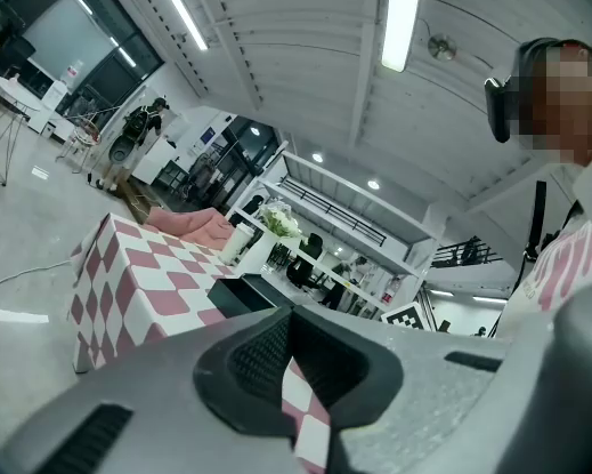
whats closer to the camera pixel x=414, y=202 or pixel x=181, y=229
=> pixel x=181, y=229
Say the depth of pixel x=186, y=75. Measure in m. Round it. Just the number.
=> 2.4
Pixel x=208, y=244 is how far from the camera (m)? Round it. Just the number.
=> 1.5
Verify: pixel x=399, y=175 has smaller depth from the camera than pixel x=204, y=168.
=> Yes
